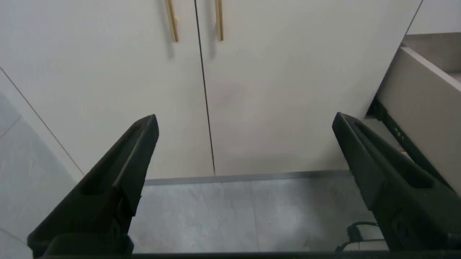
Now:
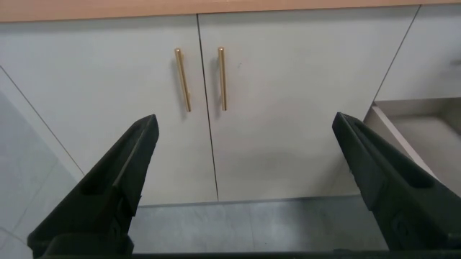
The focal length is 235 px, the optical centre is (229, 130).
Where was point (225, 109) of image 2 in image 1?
[221, 40]
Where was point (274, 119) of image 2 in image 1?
[281, 60]
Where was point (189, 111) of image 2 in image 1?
[176, 41]
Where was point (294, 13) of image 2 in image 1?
out of view
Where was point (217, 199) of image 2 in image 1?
[213, 174]
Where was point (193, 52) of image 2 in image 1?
out of view
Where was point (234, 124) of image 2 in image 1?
[232, 67]
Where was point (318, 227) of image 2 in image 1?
[328, 206]
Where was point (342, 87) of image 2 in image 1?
[366, 13]
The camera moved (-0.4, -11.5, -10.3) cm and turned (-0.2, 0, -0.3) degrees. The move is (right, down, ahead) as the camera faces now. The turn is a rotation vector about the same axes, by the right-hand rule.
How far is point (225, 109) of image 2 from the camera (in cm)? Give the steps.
Same point in image 1: (221, 40)
Lens distortion: small
Without the rotation = (221, 40) rotated by (0.2, 0, 0.3) degrees = (221, 39)
Shift in y = 39 - 109 = -70 px
Pixels from centre = 39 - 130 = -91 px
Depth = (focal length × move down - pixels from centre × move ahead) / shift = (235 × (-11.5) - (-91) × (-10.3)) / (-70) = (-2702.5 - 937.3) / (-70) = -3639.8 / (-70) = 52.0 cm
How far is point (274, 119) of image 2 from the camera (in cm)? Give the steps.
Same point in image 1: (281, 60)
Lens distortion: small
Without the rotation = (281, 60) rotated by (0.2, 0, 0.3) degrees = (281, 59)
Shift in y = 59 - 119 = -60 px
Pixels from centre = 59 - 130 = -71 px
Depth = (focal length × move down - pixels from centre × move ahead) / shift = (235 × (-11.5) - (-71) × (-10.3)) / (-60) = (-2702.5 - 731.3) / (-60) = -3433.8 / (-60) = 57.2 cm
